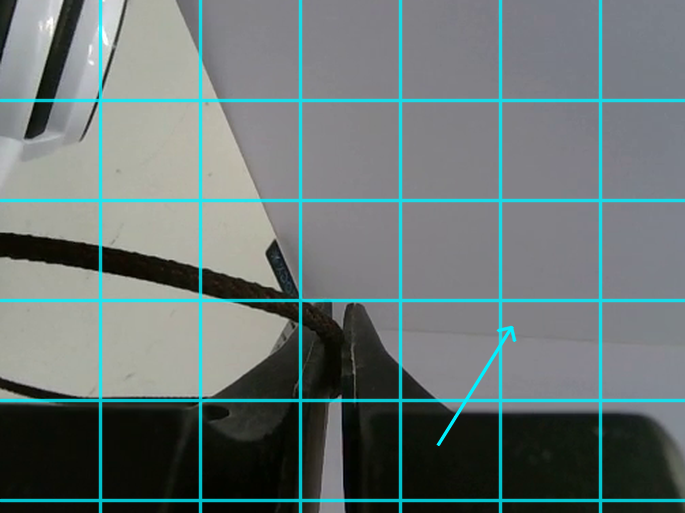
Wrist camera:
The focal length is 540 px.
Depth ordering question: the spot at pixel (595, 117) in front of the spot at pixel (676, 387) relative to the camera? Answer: Yes.
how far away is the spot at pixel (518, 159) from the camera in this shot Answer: Around 56.4cm.
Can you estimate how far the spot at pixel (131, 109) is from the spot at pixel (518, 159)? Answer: Just about 39.7cm.
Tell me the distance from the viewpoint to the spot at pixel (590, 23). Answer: Approximately 46.0cm.
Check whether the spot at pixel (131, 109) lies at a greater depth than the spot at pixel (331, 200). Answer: No.
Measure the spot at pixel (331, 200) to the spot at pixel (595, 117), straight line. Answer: roughly 32.2cm
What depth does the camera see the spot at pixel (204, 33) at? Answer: Maybe 59.7cm.
